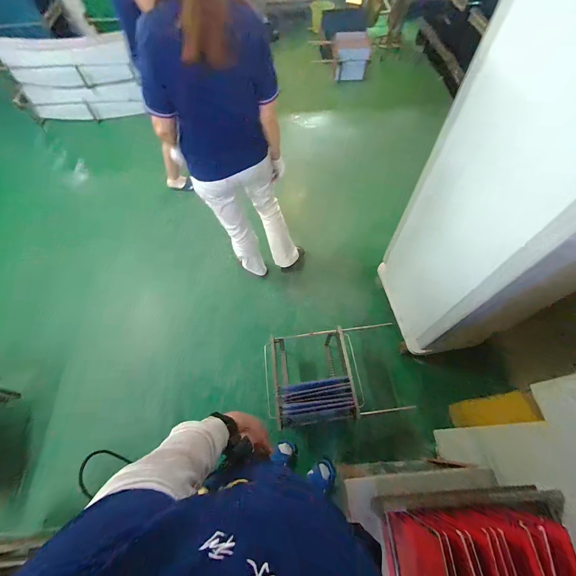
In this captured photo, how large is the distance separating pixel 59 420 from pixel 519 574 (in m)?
1.978

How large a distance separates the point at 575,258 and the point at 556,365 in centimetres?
41.5

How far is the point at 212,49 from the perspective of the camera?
833mm

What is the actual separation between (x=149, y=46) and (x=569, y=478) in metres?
1.551

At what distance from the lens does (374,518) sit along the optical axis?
32.60 inches

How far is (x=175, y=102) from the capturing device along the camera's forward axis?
925mm

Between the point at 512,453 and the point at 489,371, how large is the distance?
0.595m

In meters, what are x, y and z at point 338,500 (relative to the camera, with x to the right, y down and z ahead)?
(0.221, 0.941, 1.236)

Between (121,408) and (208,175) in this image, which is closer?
(208,175)

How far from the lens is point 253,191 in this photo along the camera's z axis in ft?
4.467

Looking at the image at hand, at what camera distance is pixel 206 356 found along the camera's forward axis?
1.716 metres

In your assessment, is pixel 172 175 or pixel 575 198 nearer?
pixel 575 198

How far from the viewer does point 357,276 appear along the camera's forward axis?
1.836 m

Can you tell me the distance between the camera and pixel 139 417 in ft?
5.148

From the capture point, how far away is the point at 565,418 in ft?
2.223

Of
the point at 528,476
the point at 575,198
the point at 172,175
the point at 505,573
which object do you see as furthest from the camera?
the point at 172,175

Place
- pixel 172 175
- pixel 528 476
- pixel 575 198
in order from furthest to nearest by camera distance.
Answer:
pixel 172 175 > pixel 528 476 > pixel 575 198

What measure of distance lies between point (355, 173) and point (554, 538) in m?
1.823

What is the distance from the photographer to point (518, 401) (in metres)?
1.092

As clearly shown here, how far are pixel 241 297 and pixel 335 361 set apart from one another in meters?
0.710

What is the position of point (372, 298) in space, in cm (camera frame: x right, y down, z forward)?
(53.2, 6.9, 175.3)

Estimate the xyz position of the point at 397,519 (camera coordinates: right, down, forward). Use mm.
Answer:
(270, 572, 689)
